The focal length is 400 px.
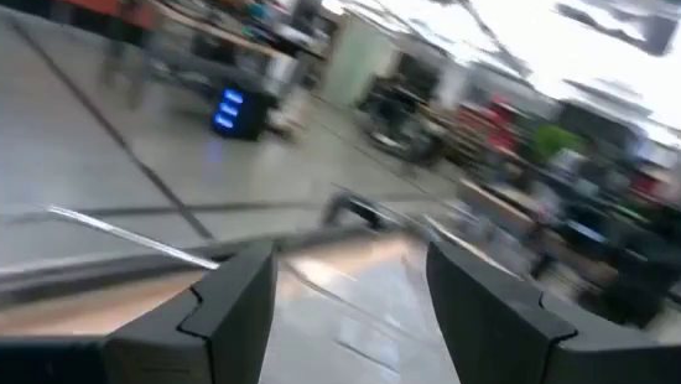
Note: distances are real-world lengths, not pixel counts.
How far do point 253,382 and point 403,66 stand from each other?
5.488m

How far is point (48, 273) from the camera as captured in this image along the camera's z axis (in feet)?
1.003

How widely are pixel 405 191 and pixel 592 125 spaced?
200.3cm

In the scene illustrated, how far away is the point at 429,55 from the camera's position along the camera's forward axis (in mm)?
5090

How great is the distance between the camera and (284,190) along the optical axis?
3270mm

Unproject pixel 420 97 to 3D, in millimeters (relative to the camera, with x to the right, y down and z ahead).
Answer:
(1029, -1229, 5242)

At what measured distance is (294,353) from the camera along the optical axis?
36.5cm

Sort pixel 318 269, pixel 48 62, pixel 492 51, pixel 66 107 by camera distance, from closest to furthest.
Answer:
pixel 318 269, pixel 66 107, pixel 48 62, pixel 492 51

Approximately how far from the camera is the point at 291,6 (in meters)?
4.618

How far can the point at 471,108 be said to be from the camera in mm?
5011

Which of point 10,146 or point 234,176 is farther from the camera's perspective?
point 234,176

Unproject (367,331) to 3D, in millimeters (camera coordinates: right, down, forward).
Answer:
(29, 153, 443)

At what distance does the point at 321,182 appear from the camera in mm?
3807

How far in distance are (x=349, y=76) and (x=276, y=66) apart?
1.296 metres

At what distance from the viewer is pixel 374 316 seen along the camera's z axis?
1.568ft

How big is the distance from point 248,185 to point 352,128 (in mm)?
2723

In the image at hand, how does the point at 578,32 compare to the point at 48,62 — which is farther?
the point at 578,32

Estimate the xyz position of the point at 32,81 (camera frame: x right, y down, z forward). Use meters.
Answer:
(-2.434, -0.877, 3.034)

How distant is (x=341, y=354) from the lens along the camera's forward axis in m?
0.391

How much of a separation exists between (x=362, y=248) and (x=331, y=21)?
5261 millimetres

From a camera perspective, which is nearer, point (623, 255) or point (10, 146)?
point (623, 255)

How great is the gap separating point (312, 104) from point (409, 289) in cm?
523.8

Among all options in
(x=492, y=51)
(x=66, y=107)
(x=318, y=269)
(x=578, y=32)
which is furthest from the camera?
(x=492, y=51)
